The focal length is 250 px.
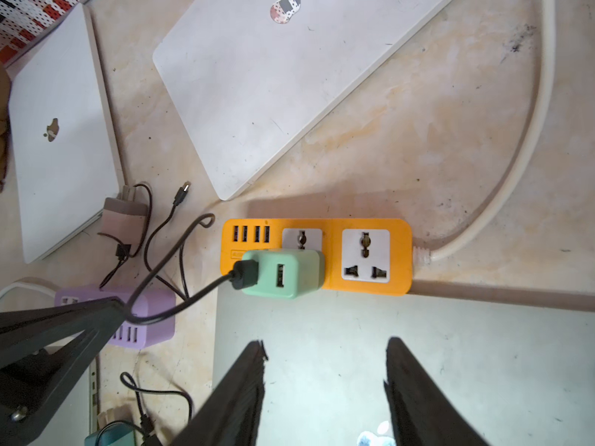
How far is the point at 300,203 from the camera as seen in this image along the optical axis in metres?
0.233

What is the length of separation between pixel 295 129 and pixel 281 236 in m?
0.092

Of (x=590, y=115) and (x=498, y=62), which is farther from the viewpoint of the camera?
(x=498, y=62)

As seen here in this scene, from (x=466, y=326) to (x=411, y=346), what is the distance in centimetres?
3.8

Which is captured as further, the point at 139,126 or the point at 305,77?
the point at 139,126

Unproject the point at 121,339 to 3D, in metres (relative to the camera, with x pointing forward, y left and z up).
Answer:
(0.273, 0.176, -0.110)

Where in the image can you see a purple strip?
(160, 332)

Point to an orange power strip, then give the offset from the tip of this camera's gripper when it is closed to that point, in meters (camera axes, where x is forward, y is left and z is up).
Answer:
[371, 254], offset (0.076, -0.042, 0.029)

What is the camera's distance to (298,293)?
14.8 cm

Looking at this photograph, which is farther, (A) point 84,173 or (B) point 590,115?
(A) point 84,173

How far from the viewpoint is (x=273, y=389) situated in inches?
8.35

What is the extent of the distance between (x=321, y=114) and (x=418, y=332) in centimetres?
18.0

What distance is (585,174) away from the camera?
0.145 m

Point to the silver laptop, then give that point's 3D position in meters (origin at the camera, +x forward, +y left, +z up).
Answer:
(465, 366), at (0.153, -0.110, -0.087)

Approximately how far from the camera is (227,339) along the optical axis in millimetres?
237

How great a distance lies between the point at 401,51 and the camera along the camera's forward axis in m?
0.204

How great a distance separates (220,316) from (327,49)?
9.76 inches

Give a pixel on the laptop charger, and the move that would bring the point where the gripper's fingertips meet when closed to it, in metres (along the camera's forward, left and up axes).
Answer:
(282, 271), offset (0.056, 0.018, 0.022)

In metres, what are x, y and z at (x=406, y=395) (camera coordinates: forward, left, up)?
(0.076, -0.034, -0.050)

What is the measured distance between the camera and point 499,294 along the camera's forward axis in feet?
0.525

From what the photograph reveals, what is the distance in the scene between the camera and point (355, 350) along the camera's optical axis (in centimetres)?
18.5
